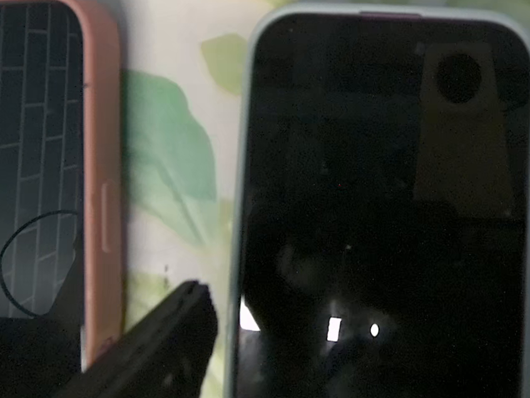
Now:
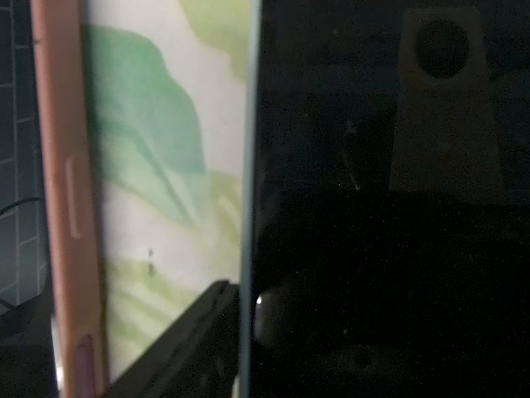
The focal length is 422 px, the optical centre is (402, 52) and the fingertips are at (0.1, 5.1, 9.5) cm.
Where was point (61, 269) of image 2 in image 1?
[92, 278]
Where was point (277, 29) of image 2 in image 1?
[265, 82]
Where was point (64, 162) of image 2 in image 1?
[100, 186]
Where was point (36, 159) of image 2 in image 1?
[68, 180]
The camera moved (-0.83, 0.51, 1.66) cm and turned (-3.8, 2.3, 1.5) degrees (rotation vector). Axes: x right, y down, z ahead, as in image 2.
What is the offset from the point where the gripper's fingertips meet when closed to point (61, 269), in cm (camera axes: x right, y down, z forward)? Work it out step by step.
In image 1: (92, 278)
Lens distortion: small
With the camera's turn undone = (92, 278) rotated by (3.8, -2.3, -1.5) degrees = (82, 257)
Disparity in x = 82 − 61 = 21 px
Pixels from centre = 82 − 402 = -320 px
Depth = (focal length × move right − pixels from centre × move ahead) / disparity = (422 × (-0.83) − (-320) × 1.66) / 21 = (-350.26 − (-531.2)) / 21 = 180.94 / 21 = 8.6 cm
Right of the camera ≈ -7.0 cm
Down from the camera ≈ 4.1 cm
From the fingertips = (right, down, depth) − fingertips = (-7.0, 4.1, 8.6) − (0.1, 5.1, 9.5) = (-7.1, -1.0, -0.9) cm
Between the fingers? no
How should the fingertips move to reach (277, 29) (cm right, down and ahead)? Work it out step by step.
In image 1: (265, 82)
Lens distortion: small, but non-square pixels can throw off triangulation
Depth ≈ 8.6 cm
Right of the camera = (x − centre x) × depth / focal length = (277 − 402) × 8.6 / 422 = -2.5 cm
Down from the camera = (y − centre y) × depth / focal length = (29 − 52) × 8.6 / 422 = -0.5 cm
From the fingertips = (right, down, depth) − fingertips = (-2.5, -0.5, 8.6) − (0.1, 5.1, 9.5) = (-2.6, -5.6, -0.9) cm
Between the fingers? no
